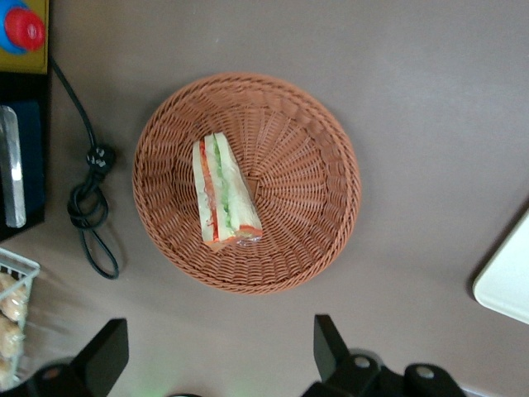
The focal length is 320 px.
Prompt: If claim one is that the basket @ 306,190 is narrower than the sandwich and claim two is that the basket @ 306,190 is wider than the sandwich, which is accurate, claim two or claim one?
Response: claim two

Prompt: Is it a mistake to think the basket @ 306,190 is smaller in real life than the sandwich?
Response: yes

